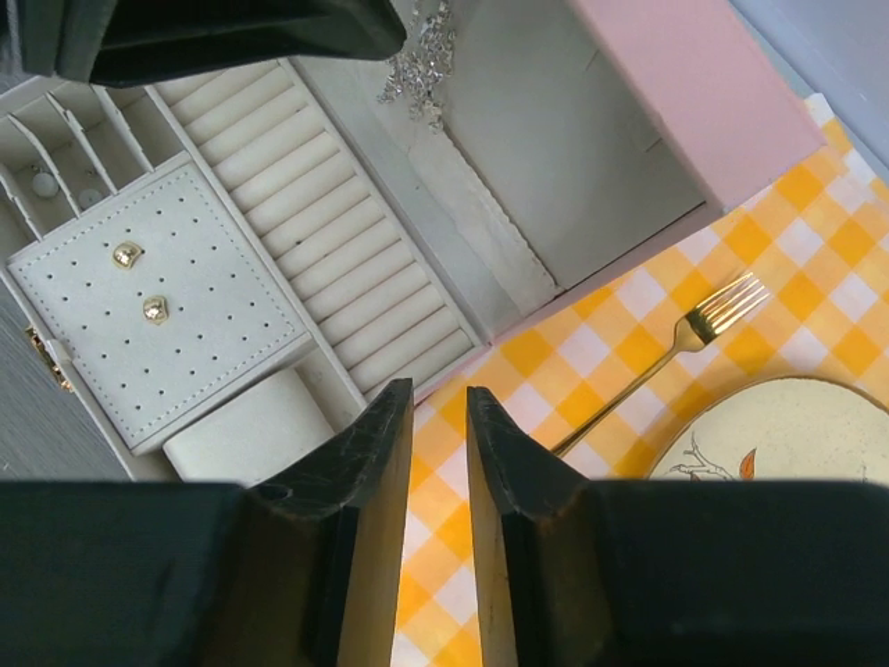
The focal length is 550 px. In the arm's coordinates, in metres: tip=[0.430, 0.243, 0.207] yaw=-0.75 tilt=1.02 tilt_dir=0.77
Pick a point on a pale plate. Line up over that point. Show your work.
Pale plate: at (788, 427)
Where the gripper would land: (419, 403)
Error right in the image ≈ 0.232 m
Error up in the image ≈ -0.012 m
Image right, in the arm's axes = (cos(yaw), sin(yaw)) = (cos(-0.75), sin(-0.75)) = (0.732, -0.682)
Image up, in the arm's axes = (-sin(yaw), cos(yaw)) = (0.682, 0.732)
Move = error right · image right + error up · image up = 0.232 · (0.732, -0.682) + (-0.012) · (0.682, 0.732) = (0.162, -0.167) m
Target = tip + move = (0.430, 0.243) + (0.162, -0.167) = (0.592, 0.076) m
Distance to move = √(0.162² + (-0.167)²) = 0.233 m
Lined up already (within 0.02 m)? 0.233 ≥ 0.02, so no
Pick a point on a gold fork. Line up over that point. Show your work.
Gold fork: at (709, 320)
Where the gripper would land: (419, 403)
Error right in the image ≈ 0.184 m
Error up in the image ≈ 0.054 m
Image right, in the arm's axes = (cos(yaw), sin(yaw)) = (cos(-0.75), sin(-0.75)) = (0.732, -0.682)
Image up, in the arm's axes = (-sin(yaw), cos(yaw)) = (0.682, 0.732)
Move = error right · image right + error up · image up = 0.184 · (0.732, -0.682) + 0.054 · (0.682, 0.732) = (0.172, -0.086) m
Target = tip + move = (0.430, 0.243) + (0.172, -0.086) = (0.602, 0.157) m
Distance to move = √(0.172² + (-0.086)²) = 0.192 m
Lined up already (within 0.02 m)? 0.192 ≥ 0.02, so no
